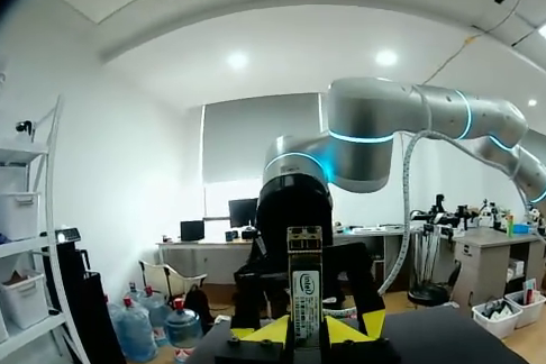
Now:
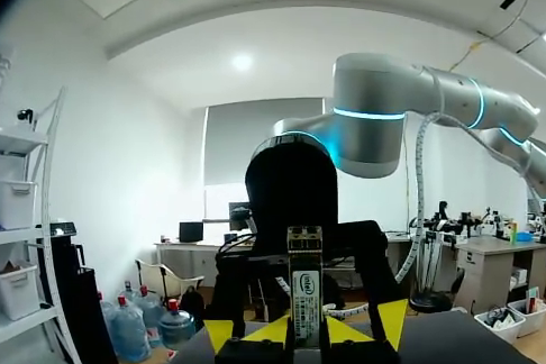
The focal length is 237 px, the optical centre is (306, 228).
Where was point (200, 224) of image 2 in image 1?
[201, 222]
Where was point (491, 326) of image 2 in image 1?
[488, 317]
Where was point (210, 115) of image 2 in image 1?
[207, 113]
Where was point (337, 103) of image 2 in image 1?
[332, 126]
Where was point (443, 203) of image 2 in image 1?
[439, 197]
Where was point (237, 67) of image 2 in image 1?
[233, 66]
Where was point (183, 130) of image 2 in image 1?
[181, 130]
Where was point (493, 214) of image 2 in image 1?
[490, 205]
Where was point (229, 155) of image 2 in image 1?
[228, 153]
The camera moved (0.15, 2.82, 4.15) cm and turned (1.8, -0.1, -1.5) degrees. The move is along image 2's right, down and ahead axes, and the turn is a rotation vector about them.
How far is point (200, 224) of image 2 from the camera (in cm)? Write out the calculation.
Match in image 1: (201, 222)
Lens distortion: too large to triangulate
Depth ~ 251.6 cm
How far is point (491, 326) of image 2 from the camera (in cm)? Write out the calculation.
Match in image 1: (488, 317)
Lens distortion: too large to triangulate
Depth ~ 126.6 cm
